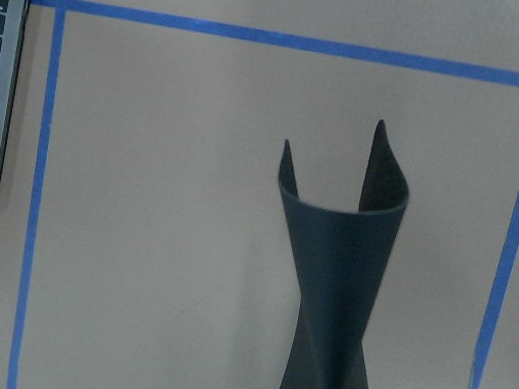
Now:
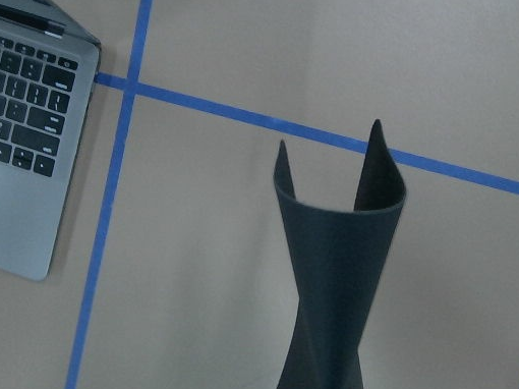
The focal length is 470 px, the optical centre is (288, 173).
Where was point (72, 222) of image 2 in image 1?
[15, 145]
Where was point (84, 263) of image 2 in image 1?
[28, 186]
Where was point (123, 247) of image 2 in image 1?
[62, 168]
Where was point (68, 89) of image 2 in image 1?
[4, 9]
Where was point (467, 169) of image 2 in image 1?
[403, 54]
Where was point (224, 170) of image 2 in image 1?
[152, 79]
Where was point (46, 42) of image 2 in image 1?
out of view
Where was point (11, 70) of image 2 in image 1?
out of view
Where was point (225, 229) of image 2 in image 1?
[157, 141]
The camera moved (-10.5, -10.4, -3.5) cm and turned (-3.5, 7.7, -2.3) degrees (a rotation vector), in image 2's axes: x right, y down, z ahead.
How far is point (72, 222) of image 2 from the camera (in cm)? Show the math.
Match in image 1: (15, 145)
Lens distortion: small
Corrected for the turn = (15, 145) rotated by (3.5, -7.7, 2.3) degrees = (-77, 98)
Parallax in x = -77 - 72 = -149 px
Pixels from centre = -77 - 288 = -365 px
Depth = (focal length · move right - pixels from centre · move ahead) / parallax = (470 · (-10.5) - (-365) · (-3.5)) / (-149) = (-4935 - 1277.5) / (-149) = -6212.5 / (-149) = 41.7 cm
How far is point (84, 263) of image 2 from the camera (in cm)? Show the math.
Match in image 1: (28, 186)
Lens distortion: small
Corrected for the turn = (28, 186) rotated by (3.5, -7.7, 2.3) degrees = (-62, 144)
Parallax in x = -62 - 84 = -146 px
Pixels from centre = -62 - 288 = -350 px
Depth = (focal length · move right - pixels from centre · move ahead) / parallax = (470 · (-10.5) - (-350) · (-3.5)) / (-146) = (-4935 - 1225) / (-146) = -6160 / (-146) = 42.2 cm
